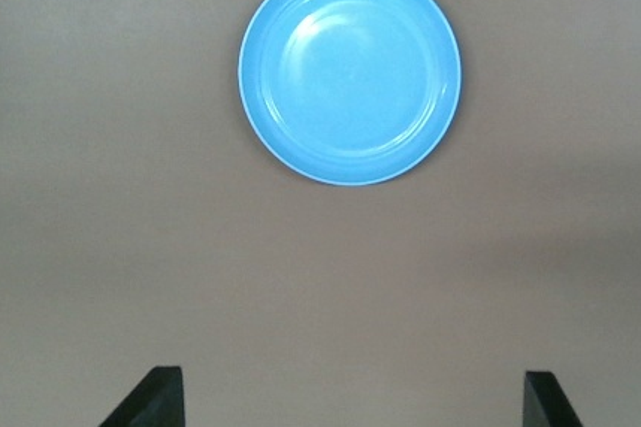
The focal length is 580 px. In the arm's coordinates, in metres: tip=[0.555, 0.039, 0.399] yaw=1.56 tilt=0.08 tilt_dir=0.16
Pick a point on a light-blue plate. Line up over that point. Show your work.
Light-blue plate: at (351, 78)
Going straight down, the gripper lands at: (375, 154)
Error right in the picture ~ -0.021 m
Error up in the picture ~ 0.072 m
Picture right, in the arm's axes = (cos(yaw), sin(yaw)) = (cos(1.56), sin(1.56)) = (0.011, 1.000)
Picture up, in the arm's axes = (-sin(yaw), cos(yaw)) = (-1.000, 0.011)
Move = error right * picture right + error up * picture up = -0.021 * (0.011, 1.000) + 0.072 * (-1.000, 0.011) = (-0.072, -0.020) m
Target = tip + move = (0.555, 0.039) + (-0.072, -0.020) = (0.483, 0.019) m
Distance to move = sqrt((-0.072)**2 + (-0.020)**2) = 0.075 m
Lined up before moving (within 0.02 m)? 0.075 >= 0.02, so no
